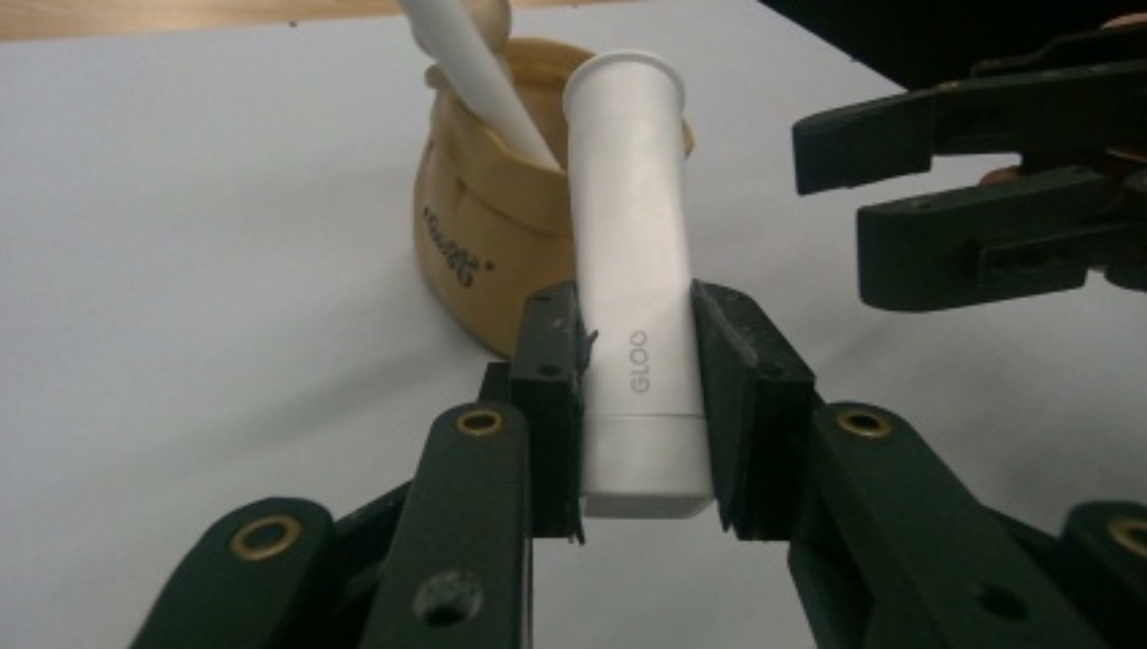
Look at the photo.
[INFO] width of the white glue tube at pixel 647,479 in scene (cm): 1.7
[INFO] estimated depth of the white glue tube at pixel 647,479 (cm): 8.0
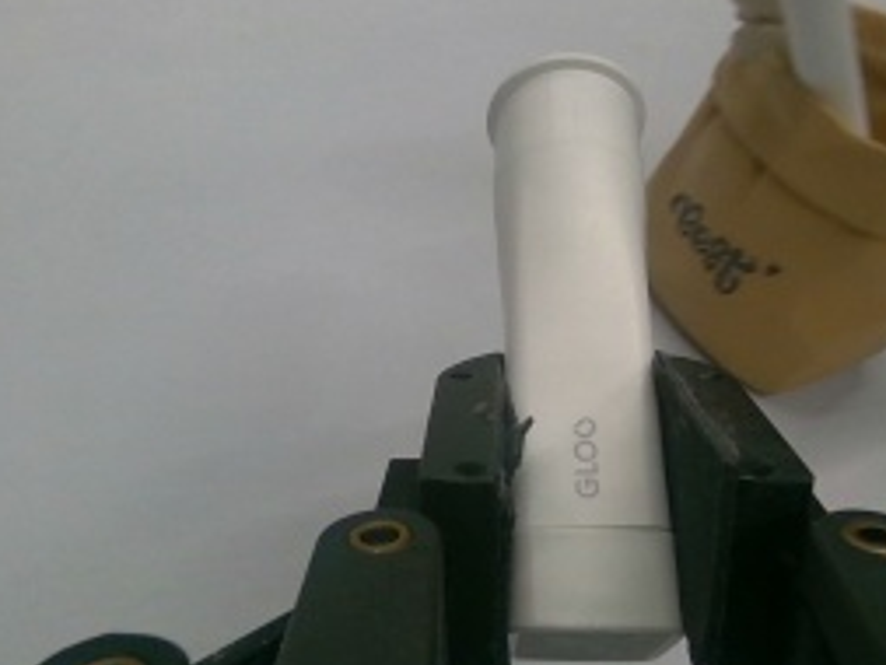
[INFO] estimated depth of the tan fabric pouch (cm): 17.5
